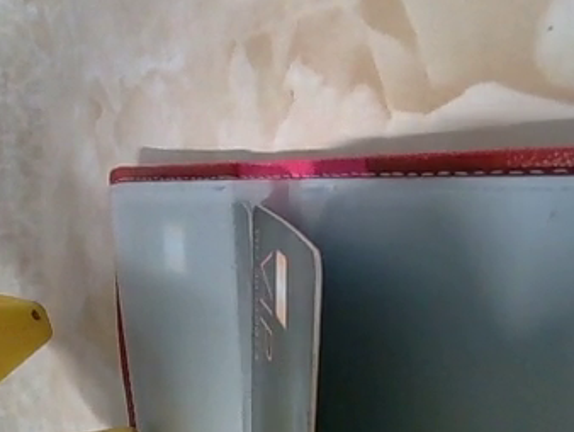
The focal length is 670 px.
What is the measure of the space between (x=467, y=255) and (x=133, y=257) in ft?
0.337

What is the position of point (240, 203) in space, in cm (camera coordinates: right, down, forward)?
(-0.9, -0.2, 13.1)

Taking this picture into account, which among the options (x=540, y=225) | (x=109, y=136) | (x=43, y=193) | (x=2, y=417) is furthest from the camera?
(x=2, y=417)

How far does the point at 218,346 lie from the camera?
141 millimetres

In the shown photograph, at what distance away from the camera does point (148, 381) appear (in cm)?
17.0

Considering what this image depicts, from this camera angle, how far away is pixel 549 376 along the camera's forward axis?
0.254 feet

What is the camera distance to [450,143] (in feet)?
0.318

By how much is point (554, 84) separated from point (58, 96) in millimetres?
204

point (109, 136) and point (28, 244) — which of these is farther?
point (28, 244)

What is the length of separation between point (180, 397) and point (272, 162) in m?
0.063

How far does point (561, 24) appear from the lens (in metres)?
0.082

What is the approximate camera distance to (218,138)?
0.500 ft

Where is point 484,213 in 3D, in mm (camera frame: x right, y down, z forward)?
(25, 0, 84)

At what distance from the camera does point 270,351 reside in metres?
0.115

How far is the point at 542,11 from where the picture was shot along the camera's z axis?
8.4cm

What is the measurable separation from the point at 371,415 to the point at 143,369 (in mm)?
86

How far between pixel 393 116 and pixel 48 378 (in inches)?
8.77

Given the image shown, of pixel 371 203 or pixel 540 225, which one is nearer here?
pixel 540 225

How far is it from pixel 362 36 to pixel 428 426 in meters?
0.063

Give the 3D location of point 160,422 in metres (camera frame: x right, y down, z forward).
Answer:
(-0.032, 0.052, 0.167)

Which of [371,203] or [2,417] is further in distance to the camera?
[2,417]

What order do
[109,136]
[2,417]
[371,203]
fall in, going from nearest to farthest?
[371,203]
[109,136]
[2,417]

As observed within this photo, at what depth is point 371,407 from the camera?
0.101 m
